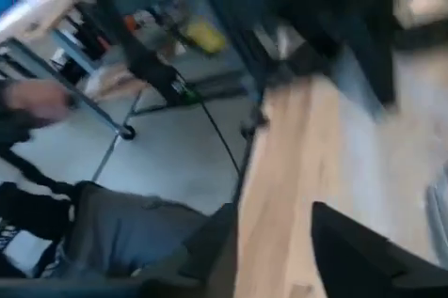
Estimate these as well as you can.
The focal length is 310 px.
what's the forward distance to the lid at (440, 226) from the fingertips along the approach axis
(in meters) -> Roughly 0.194 m.
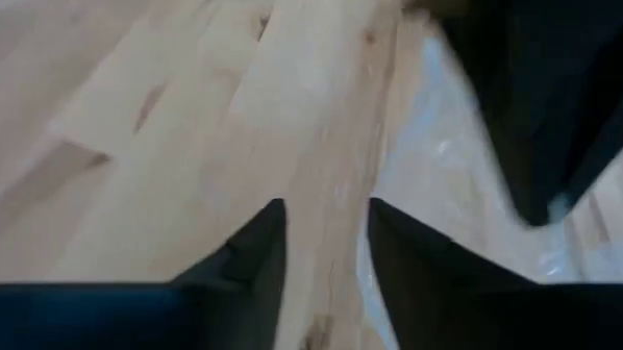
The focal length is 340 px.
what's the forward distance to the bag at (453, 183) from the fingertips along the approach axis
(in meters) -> Roughly 0.171 m.
